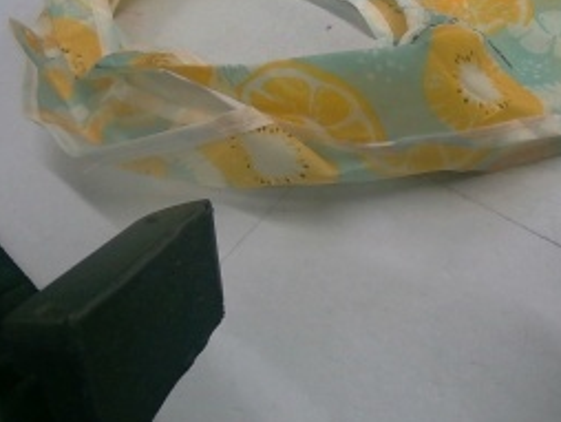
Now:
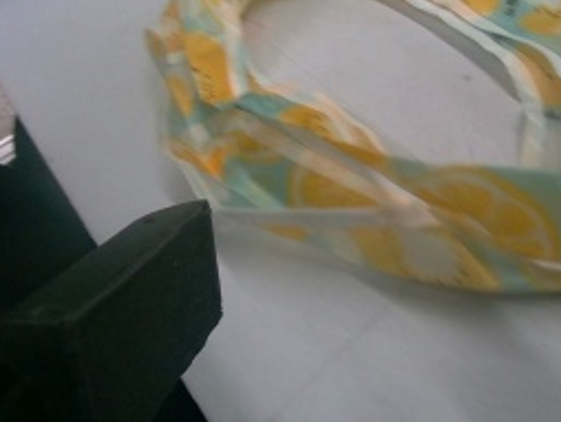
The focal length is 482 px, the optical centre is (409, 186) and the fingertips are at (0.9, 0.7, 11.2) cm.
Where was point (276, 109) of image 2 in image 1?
[129, 58]
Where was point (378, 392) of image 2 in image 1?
[251, 295]
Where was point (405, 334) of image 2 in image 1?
[273, 243]
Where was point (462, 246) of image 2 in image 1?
[299, 141]
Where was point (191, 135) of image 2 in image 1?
[72, 115]
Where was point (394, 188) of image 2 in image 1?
[229, 99]
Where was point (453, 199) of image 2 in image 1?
[279, 96]
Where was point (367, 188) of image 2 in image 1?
[208, 106]
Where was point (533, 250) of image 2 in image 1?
[359, 133]
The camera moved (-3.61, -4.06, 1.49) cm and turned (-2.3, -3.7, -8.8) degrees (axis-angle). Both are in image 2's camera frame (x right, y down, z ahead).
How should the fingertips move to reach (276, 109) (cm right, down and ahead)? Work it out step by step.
Match in image 1: (129, 58)
Lens distortion: small
Corrected for the turn = (129, 58) rotated by (2.3, 3.7, 8.8) degrees = (189, 3)
Parallax in y = 3 - 109 = -106 px
Pixels from centre = 3 - 186 = -183 px
Depth = (focal length × move down - pixels from centre × move ahead) / parallax = (482 × (-4.06) - (-183) × 1.49) / (-106) = (-1956.92 - (-272.67)) / (-106) = -1684.25 / (-106) = 15.9 cm
Right of the camera = (x - centre x) × depth / focal length = (276 - 409) × 15.9 / 482 = -4.4 cm
Down from the camera = (y - centre y) × depth / focal length = (109 - 186) × 15.9 / 482 = -2.5 cm
From the fingertips = (right, down, depth) - fingertips = (-4.4, -2.5, 15.9) - (0.9, 0.7, 11.2) = (-5.3, -3.2, 4.7) cm
Between the fingers? no
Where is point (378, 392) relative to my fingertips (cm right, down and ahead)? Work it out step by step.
Match in image 1: (251, 295)
Lens distortion: small
Corrected for the turn = (251, 295) rotated by (2.3, 3.7, 8.8) degrees = (273, 251)
Parallax in y = 251 - 392 = -141 px
Pixels from centre = 251 - 186 = 65 px
Depth = (focal length × move down - pixels from centre × move ahead) / parallax = (482 × (-4.06) - 65 × 1.49) / (-141) = (-1956.92 - 96.85) / (-141) = -2053.77 / (-141) = 14.6 cm
Right of the camera = (x - centre x) × depth / focal length = (378 - 409) × 14.6 / 482 = -0.9 cm
Down from the camera = (y - centre y) × depth / focal length = (392 - 186) × 14.6 / 482 = 6.2 cm
From the fingertips = (right, down, depth) - fingertips = (-0.9, 6.2, 14.6) - (0.9, 0.7, 11.2) = (-1.8, 5.5, 3.4) cm
Between the fingers? no
